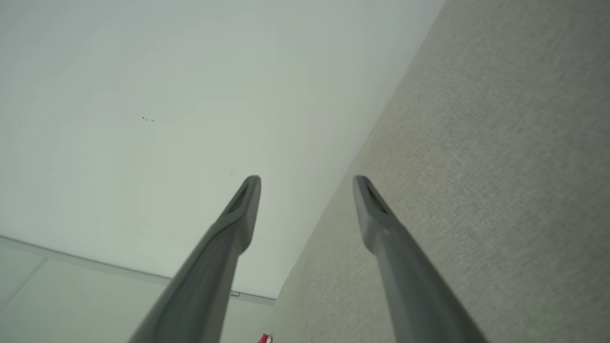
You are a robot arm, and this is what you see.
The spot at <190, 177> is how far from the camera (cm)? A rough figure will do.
74
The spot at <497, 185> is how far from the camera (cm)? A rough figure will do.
17
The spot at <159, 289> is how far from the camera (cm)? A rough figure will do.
97
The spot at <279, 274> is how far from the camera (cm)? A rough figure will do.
101
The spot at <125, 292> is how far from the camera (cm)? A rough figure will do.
92
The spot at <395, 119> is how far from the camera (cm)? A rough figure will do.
35
